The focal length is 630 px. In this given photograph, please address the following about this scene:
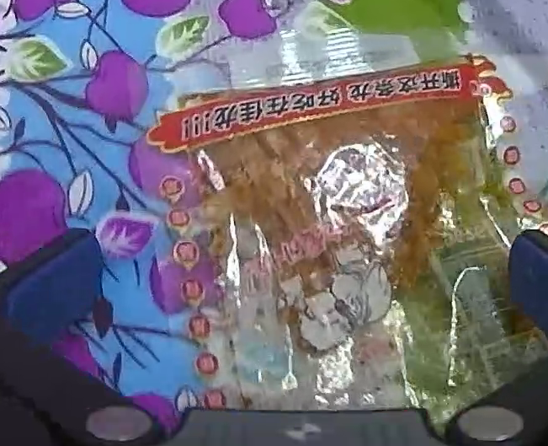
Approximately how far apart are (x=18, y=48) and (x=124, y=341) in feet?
0.279

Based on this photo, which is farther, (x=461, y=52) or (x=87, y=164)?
(x=461, y=52)

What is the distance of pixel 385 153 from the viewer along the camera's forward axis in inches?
6.41

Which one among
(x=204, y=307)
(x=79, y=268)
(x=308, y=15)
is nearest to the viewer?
(x=79, y=268)

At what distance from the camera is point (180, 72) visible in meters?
0.164

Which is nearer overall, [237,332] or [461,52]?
[237,332]

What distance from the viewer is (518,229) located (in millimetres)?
160

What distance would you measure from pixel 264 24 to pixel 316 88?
0.025 metres

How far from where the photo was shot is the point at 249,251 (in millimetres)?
153

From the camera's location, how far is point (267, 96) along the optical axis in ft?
0.539

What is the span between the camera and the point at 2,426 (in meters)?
0.062

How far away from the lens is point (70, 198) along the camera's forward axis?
0.500ft

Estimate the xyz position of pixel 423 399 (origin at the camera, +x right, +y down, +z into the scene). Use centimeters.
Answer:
(3.6, 4.4, 14.8)

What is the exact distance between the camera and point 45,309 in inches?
4.53

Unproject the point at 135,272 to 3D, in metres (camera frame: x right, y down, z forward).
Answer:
(-0.033, 0.013, 0.150)

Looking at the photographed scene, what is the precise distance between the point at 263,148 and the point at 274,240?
0.024 metres

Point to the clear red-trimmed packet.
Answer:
(342, 234)

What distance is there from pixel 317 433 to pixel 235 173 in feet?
0.326
